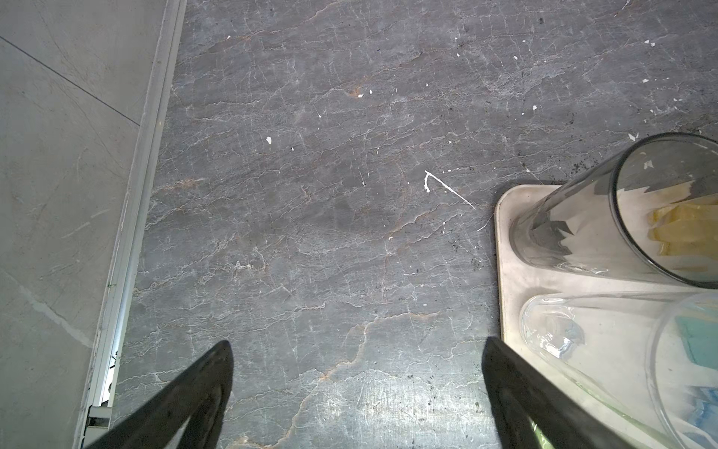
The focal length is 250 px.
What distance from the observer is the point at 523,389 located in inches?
2.85

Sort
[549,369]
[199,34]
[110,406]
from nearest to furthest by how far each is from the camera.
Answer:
[549,369], [110,406], [199,34]

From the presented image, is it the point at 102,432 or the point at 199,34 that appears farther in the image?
the point at 199,34

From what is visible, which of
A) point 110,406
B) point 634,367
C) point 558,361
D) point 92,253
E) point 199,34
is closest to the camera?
point 634,367

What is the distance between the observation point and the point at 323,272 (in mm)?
285

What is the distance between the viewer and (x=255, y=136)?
0.33m

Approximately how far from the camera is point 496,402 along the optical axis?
0.284ft

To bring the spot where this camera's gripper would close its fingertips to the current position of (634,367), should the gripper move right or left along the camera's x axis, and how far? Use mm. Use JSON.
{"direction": "right", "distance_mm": 146}

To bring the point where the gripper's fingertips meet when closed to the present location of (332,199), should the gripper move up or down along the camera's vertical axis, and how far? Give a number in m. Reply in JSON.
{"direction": "up", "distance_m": 0.067}

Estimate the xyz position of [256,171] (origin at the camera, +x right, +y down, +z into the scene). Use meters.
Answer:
(-0.129, -0.049, 0.316)

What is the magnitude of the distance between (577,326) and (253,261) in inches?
11.97

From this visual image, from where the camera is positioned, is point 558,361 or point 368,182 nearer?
point 558,361

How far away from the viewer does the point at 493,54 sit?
1.073 ft

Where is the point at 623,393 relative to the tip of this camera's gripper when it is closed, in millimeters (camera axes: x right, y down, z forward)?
(147, 42, 44)

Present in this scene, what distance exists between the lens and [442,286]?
0.898ft

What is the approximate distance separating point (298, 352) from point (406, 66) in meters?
0.35

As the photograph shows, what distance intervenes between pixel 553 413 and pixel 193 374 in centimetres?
9.9

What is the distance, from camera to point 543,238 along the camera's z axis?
0.706 ft

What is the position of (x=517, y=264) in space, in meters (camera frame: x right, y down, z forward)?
(0.170, 0.051, 0.269)

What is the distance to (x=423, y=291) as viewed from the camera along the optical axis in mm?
274

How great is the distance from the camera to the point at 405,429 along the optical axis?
0.25m

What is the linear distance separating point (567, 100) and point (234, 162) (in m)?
0.42

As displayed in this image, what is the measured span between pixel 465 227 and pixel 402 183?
0.09 m

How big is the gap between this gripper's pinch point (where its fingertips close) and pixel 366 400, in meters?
0.21

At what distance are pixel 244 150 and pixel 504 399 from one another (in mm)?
337

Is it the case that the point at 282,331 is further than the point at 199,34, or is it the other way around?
the point at 199,34

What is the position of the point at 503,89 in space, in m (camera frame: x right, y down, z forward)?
(0.182, -0.144, 0.316)
